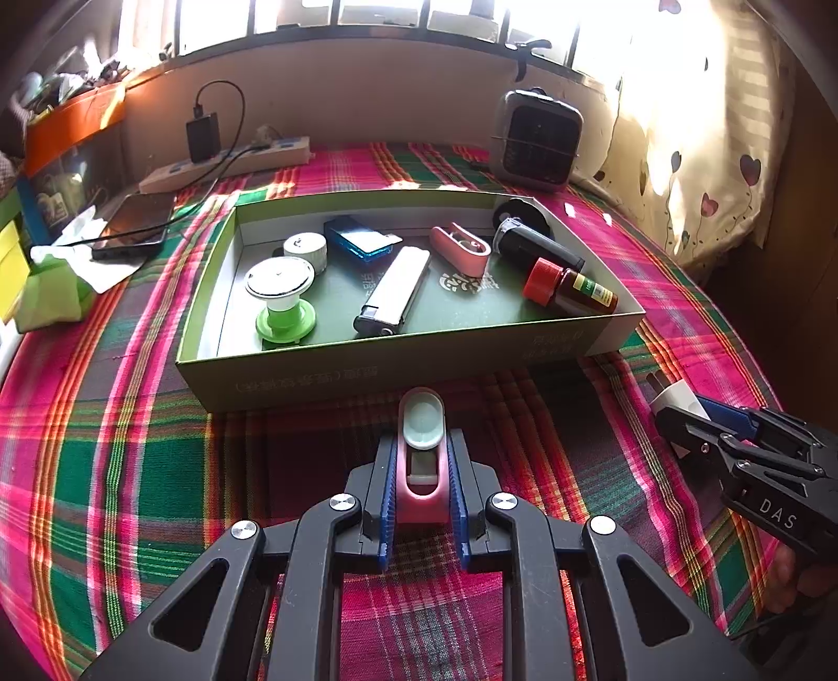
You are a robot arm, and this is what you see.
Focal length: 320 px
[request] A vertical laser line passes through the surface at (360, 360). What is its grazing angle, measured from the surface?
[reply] 2 degrees
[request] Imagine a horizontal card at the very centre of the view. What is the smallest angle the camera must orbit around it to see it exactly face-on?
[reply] 43 degrees
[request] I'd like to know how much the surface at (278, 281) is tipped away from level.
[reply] 2 degrees
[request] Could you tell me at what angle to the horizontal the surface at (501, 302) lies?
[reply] 1 degree
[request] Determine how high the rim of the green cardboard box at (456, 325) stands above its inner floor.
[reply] 0.03 metres
